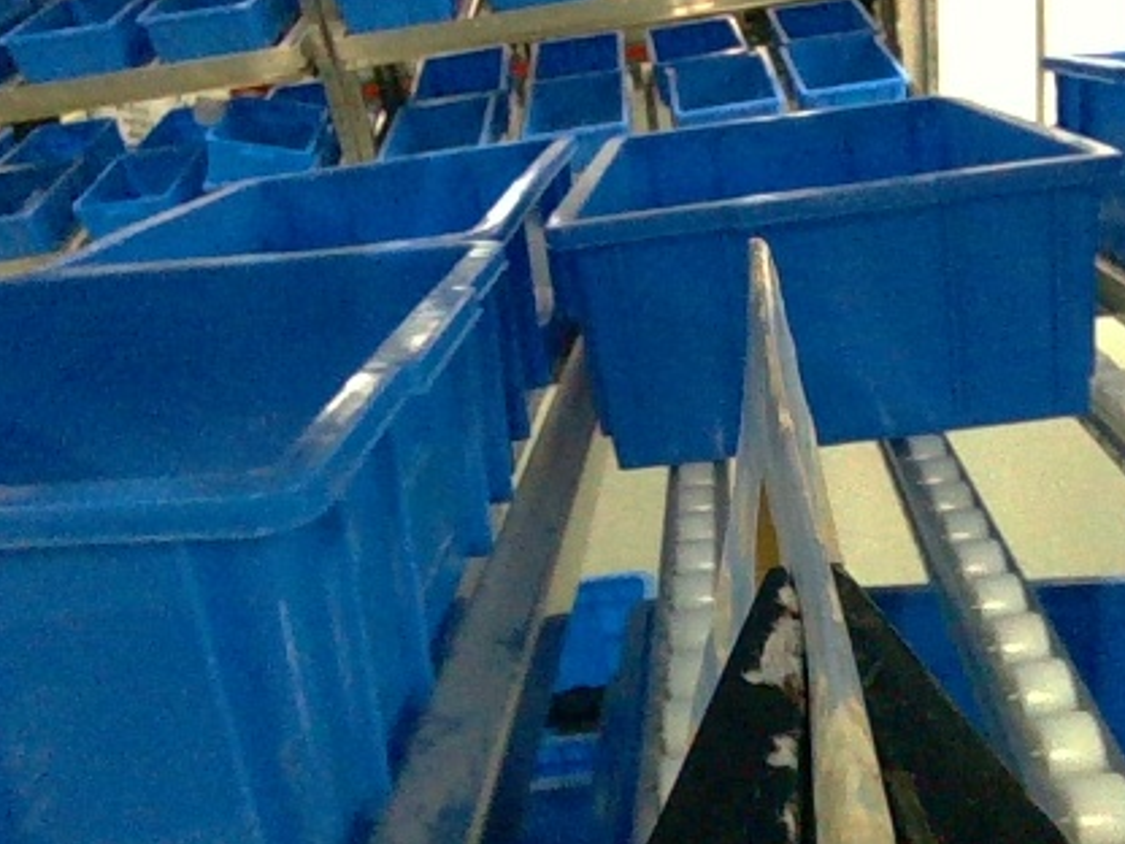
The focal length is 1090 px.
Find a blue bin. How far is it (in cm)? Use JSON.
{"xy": [928, 223], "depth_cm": 66.8}
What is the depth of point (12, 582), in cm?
33.6
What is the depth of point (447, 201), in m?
1.05
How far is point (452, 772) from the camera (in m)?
0.41
